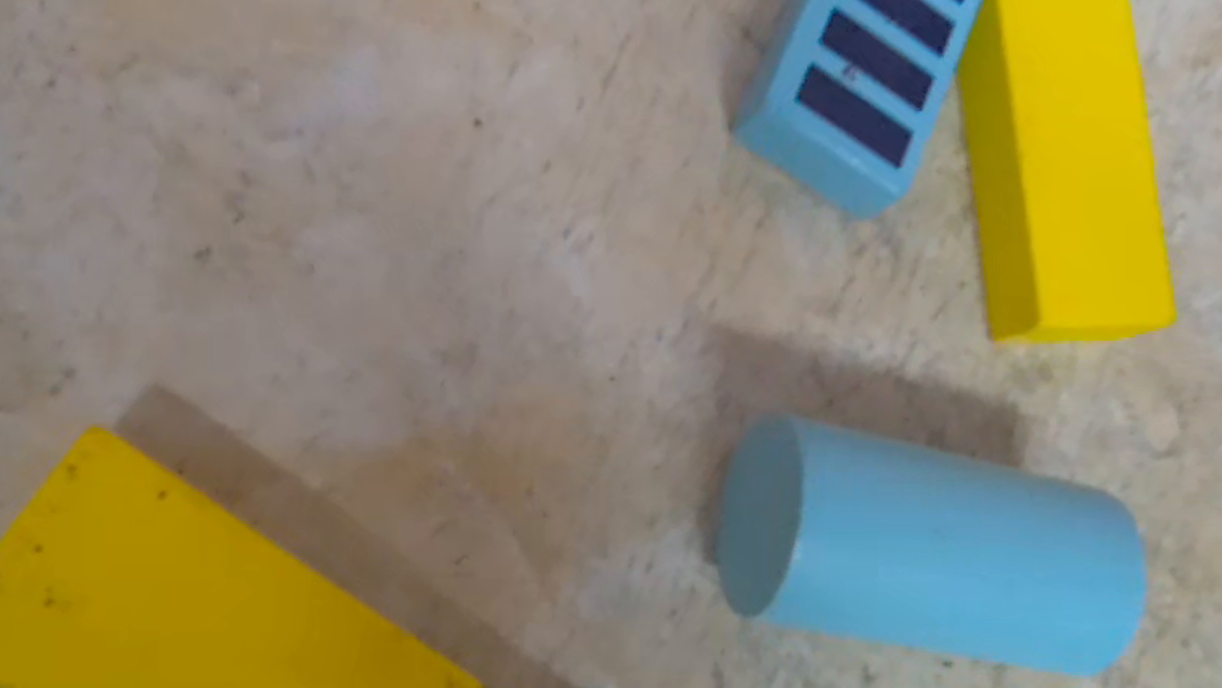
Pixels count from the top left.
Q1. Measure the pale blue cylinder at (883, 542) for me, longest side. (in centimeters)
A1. 6.5

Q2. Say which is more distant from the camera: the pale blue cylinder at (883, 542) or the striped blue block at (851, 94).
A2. striped blue block

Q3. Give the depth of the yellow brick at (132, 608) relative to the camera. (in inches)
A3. 5.2

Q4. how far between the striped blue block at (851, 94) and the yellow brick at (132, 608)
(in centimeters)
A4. 12.8

